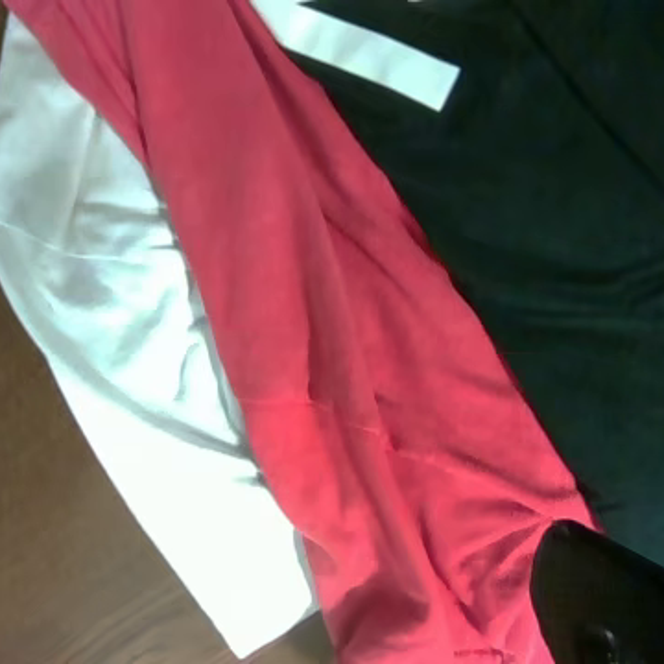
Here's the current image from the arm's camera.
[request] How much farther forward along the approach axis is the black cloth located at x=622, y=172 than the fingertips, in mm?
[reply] 131 millimetres.
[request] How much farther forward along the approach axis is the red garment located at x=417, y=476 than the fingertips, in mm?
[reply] 111 millimetres.
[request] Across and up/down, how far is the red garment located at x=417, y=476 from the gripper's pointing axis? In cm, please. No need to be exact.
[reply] 6 centimetres right, 7 centimetres down.
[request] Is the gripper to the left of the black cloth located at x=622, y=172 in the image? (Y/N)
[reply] Y.
